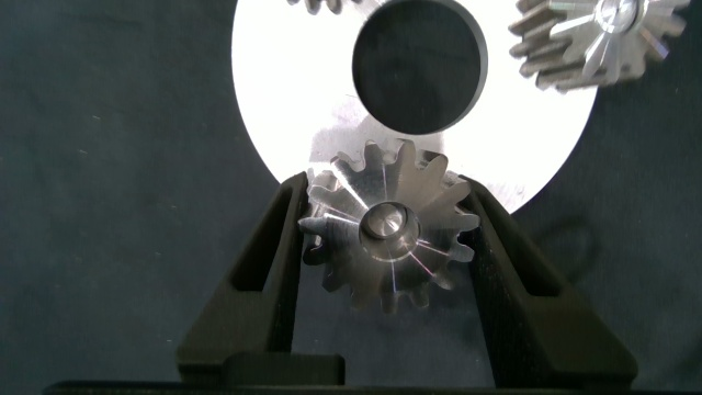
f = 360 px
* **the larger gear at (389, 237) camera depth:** 10.3 cm
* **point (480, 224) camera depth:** 9.7 cm
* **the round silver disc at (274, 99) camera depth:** 13.4 cm
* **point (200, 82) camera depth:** 13.7 cm
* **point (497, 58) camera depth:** 13.3 cm
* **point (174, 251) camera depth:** 15.0 cm
